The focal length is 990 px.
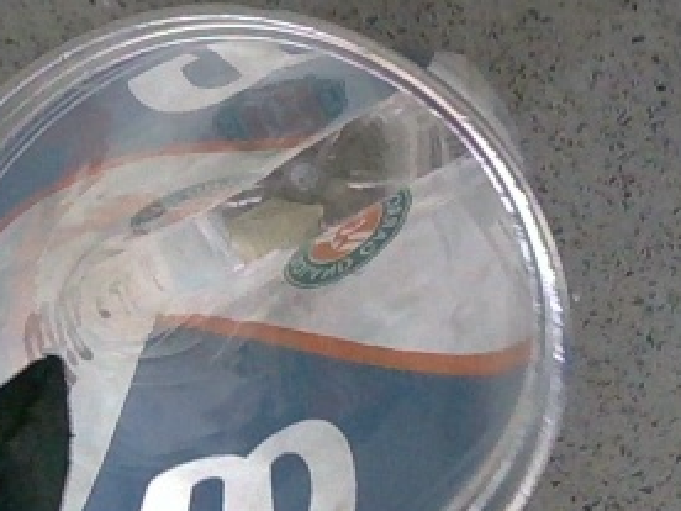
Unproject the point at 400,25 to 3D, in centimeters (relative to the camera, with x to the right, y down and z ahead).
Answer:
(1.9, -7.3, 31.0)

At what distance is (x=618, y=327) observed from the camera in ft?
1.067

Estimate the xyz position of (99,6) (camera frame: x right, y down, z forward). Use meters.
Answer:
(-0.076, -0.079, 0.309)

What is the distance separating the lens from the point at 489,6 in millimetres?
309

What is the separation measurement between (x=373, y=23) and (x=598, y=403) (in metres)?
0.145

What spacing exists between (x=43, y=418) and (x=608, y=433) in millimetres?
268

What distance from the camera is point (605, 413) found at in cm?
33.0

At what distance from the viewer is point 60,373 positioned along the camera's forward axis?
10.0 cm

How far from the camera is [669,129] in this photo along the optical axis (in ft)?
1.033

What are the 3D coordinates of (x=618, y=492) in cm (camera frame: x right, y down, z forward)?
(9.3, 7.9, 33.4)

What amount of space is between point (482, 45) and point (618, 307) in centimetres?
9.7

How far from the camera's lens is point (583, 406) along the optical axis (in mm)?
330

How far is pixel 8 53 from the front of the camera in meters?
0.311

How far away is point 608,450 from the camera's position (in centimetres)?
33.2

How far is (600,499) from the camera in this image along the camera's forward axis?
33.5 cm
